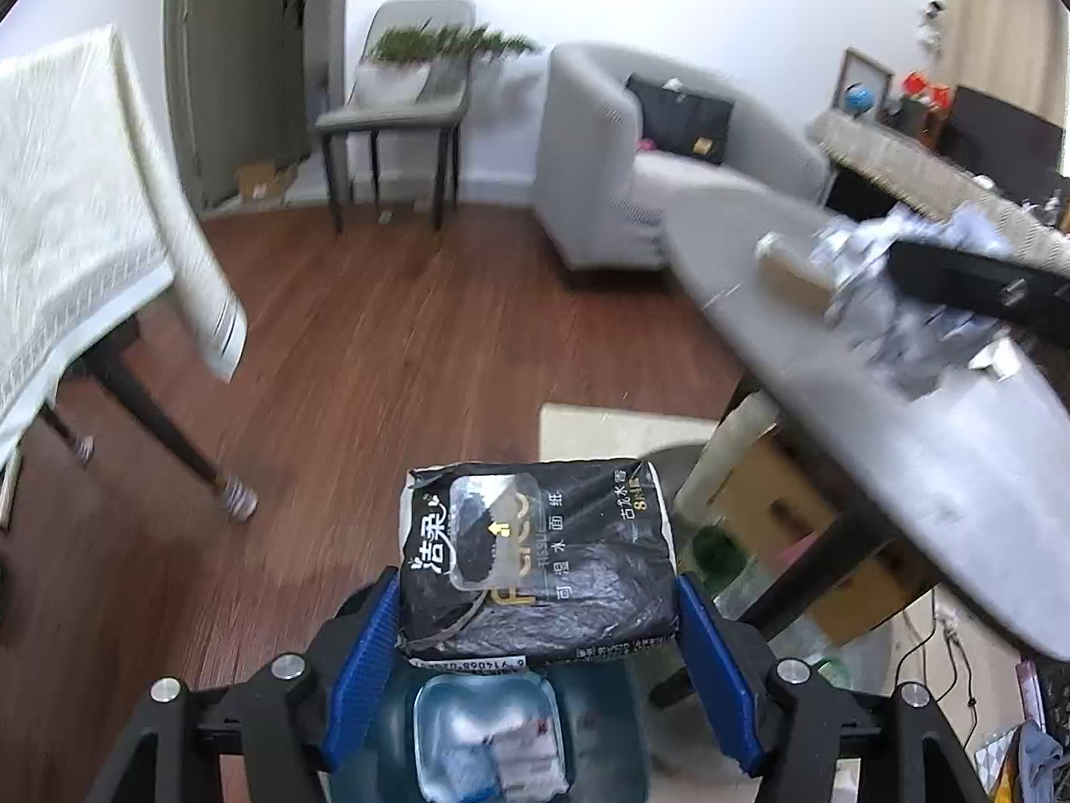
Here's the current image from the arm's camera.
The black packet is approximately 66 mm in width.
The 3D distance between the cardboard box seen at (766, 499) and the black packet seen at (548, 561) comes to 222 mm.
